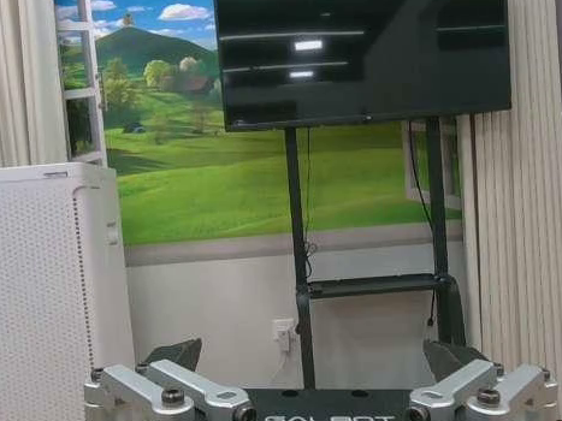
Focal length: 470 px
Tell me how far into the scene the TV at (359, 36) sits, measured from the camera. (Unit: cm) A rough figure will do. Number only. 159
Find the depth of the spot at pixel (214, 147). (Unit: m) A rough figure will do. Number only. 1.88
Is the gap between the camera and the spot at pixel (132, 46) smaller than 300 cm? Yes
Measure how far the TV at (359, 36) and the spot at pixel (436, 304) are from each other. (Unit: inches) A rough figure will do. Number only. 41
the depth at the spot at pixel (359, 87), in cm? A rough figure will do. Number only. 160
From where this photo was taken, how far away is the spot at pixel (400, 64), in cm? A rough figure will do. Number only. 159
